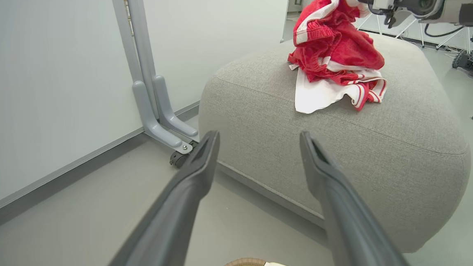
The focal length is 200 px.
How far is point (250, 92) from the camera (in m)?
0.413
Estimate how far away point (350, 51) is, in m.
0.363
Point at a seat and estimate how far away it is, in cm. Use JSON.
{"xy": [360, 150], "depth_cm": 32.8}
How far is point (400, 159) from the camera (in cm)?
30.9
